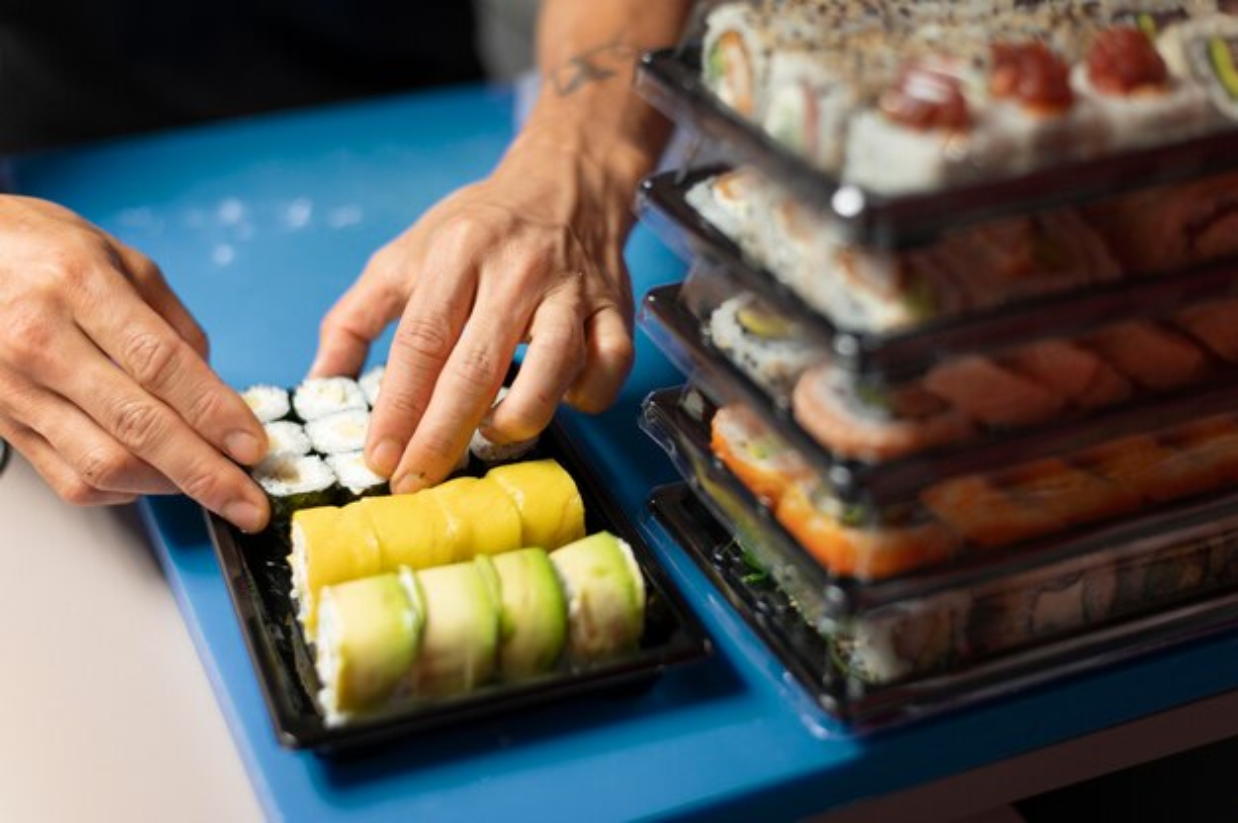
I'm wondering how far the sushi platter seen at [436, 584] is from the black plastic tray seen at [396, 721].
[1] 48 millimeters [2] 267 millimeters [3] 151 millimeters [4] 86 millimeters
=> 1
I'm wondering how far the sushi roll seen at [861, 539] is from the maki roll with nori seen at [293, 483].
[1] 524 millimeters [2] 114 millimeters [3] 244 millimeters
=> 3
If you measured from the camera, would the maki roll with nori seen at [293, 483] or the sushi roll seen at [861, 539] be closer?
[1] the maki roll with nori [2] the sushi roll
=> 2
